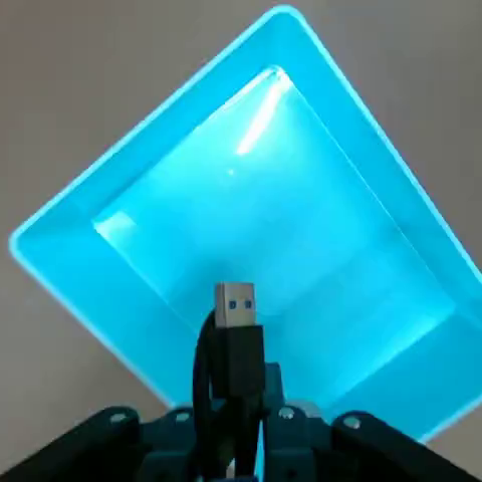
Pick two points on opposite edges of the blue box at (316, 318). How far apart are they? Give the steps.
Physical span ~ 32.5 cm
Opposite edges: (143, 119), (421, 439)
Apparent span = sqrt((421 - 143)**2 + (439 - 119)**2) = 424 px
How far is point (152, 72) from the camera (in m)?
0.328
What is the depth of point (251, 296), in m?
0.137
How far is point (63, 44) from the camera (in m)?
0.319
